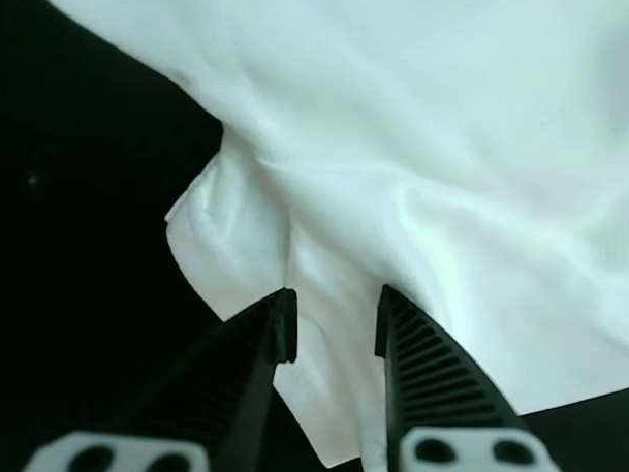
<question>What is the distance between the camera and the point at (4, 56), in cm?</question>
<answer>11.9</answer>
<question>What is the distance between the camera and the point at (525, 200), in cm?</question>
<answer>13.0</answer>
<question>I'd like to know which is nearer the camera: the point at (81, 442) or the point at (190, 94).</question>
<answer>point at (81, 442)</answer>
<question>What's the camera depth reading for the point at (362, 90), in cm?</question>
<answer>11.9</answer>
